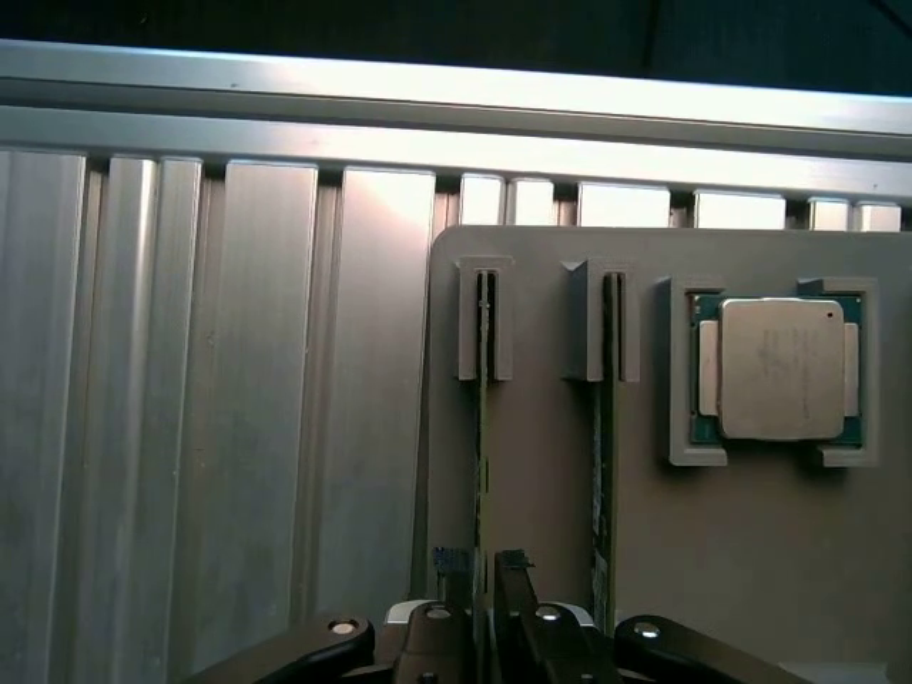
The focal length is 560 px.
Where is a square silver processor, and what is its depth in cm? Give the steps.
Location: (780, 345)
Opposite edges: (781, 298), (781, 441)
Apparent size = 441 - 298 = 143 px
Actual size: about 4.3 cm
Distance = focal length * actual size / apparent size = 560 * 4.3 / 143 = 16.8 cm
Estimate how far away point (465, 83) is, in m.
0.190
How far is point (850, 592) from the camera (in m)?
0.181
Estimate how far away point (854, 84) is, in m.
1.081
